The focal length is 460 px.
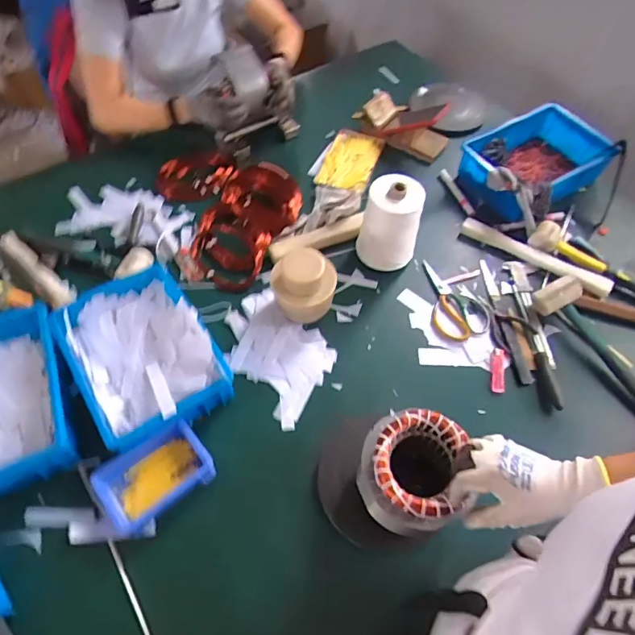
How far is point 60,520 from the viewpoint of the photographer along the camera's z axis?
0.644 metres

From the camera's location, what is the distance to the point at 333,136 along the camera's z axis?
1.203 m

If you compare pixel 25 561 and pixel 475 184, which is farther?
pixel 475 184

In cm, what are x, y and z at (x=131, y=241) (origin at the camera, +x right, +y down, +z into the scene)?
(-39.2, -16.1, 96.6)

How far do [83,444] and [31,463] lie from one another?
0.252 feet

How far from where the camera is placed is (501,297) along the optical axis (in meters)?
0.898

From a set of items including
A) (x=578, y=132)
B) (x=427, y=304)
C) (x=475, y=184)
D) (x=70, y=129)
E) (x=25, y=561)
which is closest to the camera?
(x=25, y=561)

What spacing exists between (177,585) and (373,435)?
1.243ft

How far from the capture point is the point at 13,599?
0.596 meters

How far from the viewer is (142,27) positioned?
1236 mm

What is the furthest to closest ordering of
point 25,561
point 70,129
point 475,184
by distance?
point 70,129
point 475,184
point 25,561

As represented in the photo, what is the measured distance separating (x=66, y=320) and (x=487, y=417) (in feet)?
2.374

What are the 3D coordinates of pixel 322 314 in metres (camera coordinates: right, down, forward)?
(0.010, -0.005, 0.851)

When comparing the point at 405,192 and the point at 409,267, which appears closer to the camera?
the point at 405,192

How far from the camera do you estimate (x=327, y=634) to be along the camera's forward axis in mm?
681

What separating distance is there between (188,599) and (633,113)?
159.8cm

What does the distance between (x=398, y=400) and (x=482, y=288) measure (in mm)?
303

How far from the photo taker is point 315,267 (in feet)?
2.528

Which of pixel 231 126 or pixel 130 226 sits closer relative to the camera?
pixel 130 226

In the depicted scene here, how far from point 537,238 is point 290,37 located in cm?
93.8

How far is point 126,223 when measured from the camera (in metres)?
0.970

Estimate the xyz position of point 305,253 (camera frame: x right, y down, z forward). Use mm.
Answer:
(-21, -109, 779)

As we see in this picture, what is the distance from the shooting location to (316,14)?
96.42 inches
